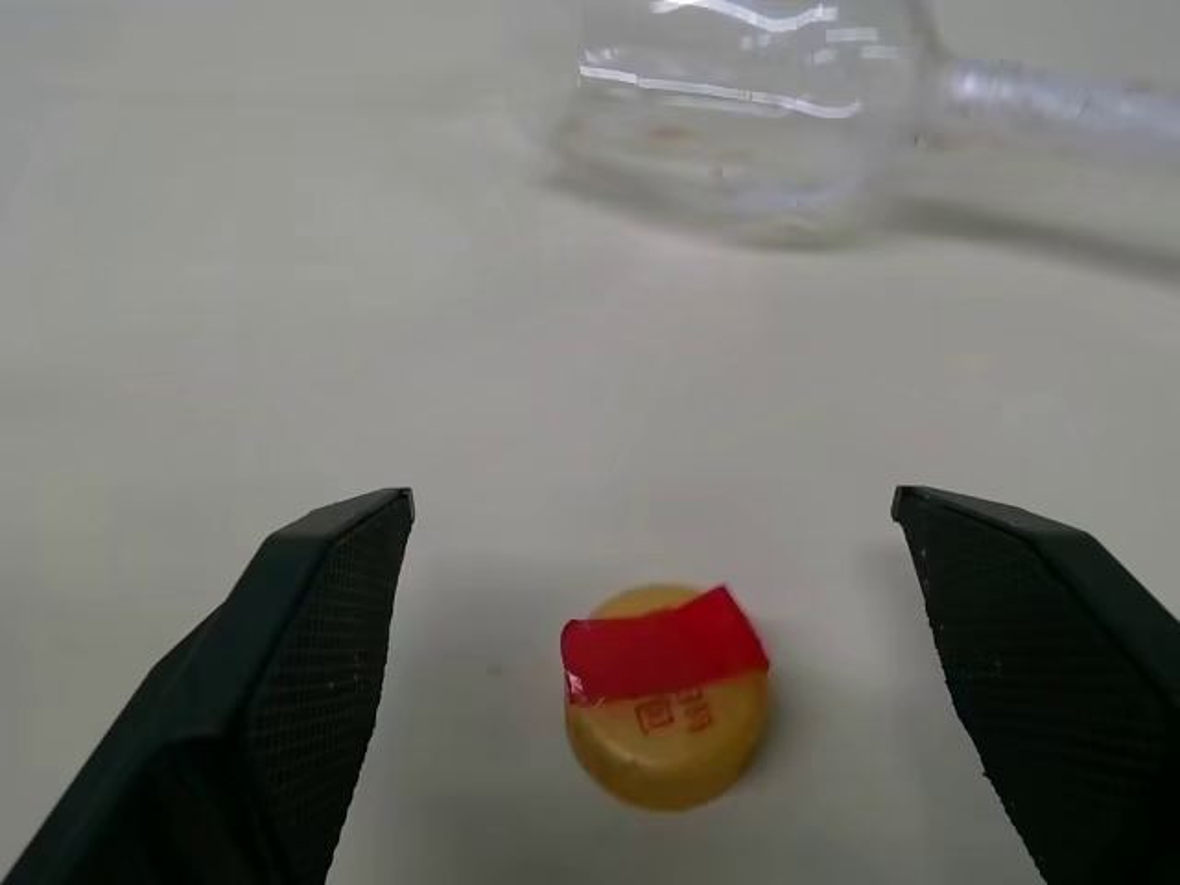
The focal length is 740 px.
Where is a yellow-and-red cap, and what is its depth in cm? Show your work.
Location: (668, 725)
Endpoints: (665, 585), (665, 810)
Span in pixels = 810 - 585 = 225 px
Actual span ≈ 3.3 cm
Distance from the camera = focal length * actual span / span in pixels = 740 * 3.3 / 225 = 10.9 cm
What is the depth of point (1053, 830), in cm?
6.9
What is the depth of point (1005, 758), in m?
0.08
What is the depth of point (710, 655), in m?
0.11
